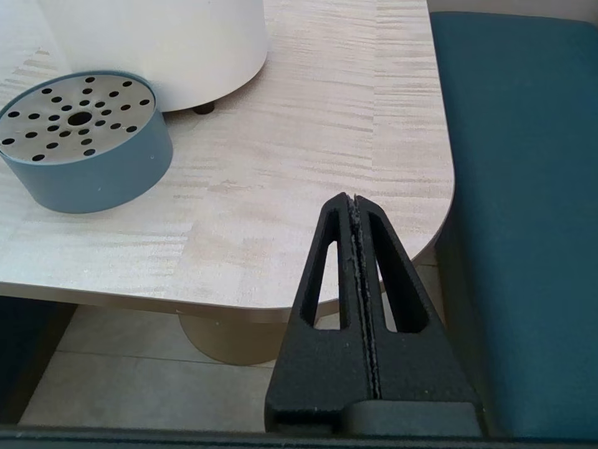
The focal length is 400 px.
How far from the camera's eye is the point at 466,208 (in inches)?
28.56

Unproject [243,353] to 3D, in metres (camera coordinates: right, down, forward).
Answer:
(-0.141, 0.326, 1.017)

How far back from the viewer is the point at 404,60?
44.8 cm

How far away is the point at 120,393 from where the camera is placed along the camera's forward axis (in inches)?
38.29

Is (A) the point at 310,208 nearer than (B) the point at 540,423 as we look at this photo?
Yes

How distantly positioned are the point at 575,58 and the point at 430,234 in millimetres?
1046

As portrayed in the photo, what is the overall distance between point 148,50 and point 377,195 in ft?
0.716

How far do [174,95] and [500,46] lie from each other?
1032 millimetres

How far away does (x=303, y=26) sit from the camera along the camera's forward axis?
501 mm

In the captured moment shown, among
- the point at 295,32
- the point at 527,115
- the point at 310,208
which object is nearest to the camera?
the point at 310,208

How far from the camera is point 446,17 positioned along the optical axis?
1.185 metres

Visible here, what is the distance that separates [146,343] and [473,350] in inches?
31.57

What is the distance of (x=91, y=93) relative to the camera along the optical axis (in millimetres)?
333

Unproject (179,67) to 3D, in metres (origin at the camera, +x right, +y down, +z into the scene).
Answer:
(-0.101, -0.133, 0.343)

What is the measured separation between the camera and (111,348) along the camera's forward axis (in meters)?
1.048

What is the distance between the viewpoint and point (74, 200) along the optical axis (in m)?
0.299

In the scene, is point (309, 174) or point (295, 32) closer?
point (309, 174)

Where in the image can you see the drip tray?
(81,140)
